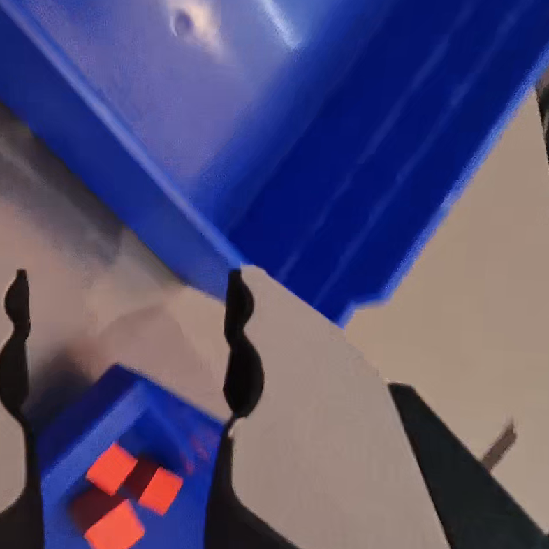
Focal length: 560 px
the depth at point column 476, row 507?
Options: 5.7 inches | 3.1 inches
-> 3.1 inches
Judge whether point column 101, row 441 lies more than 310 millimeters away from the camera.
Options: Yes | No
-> No
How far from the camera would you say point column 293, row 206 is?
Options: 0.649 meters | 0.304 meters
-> 0.304 meters
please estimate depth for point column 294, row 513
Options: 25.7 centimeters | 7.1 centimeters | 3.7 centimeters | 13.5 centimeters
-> 7.1 centimeters
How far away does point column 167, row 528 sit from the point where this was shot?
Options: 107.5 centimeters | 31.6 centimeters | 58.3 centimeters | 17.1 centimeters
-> 31.6 centimeters
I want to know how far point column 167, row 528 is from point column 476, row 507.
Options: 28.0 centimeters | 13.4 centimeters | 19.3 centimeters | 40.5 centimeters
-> 28.0 centimeters
